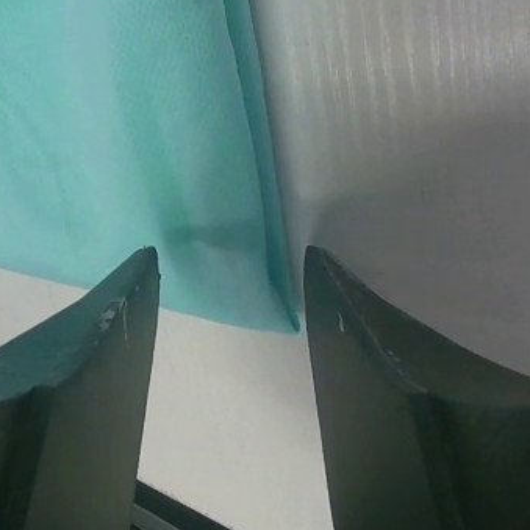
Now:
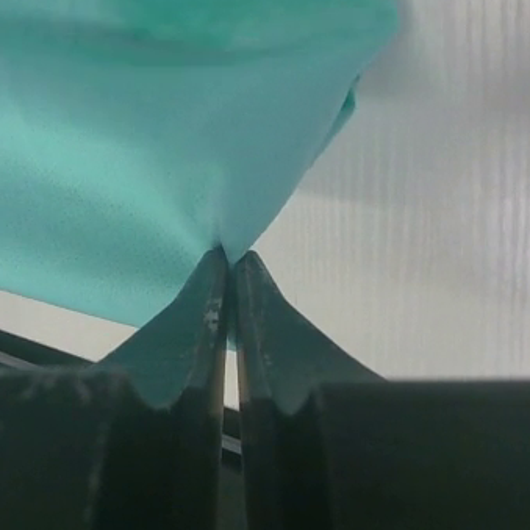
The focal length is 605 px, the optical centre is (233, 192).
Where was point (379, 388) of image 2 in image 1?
on the gripper
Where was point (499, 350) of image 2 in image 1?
hidden
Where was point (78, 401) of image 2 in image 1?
on the gripper
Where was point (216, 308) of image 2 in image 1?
on the gripper
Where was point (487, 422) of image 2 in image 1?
on the gripper
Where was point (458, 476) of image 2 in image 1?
on the gripper
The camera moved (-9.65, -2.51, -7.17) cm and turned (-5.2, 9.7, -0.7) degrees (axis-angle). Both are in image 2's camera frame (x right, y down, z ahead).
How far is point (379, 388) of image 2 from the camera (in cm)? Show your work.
Same point in image 1: it moves with the camera, so can't triangulate
Estimated depth ≈ 3.2 cm
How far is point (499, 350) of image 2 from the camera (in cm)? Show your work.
Same point in image 1: hidden, so can't triangulate
Estimated depth ≈ 24.6 cm
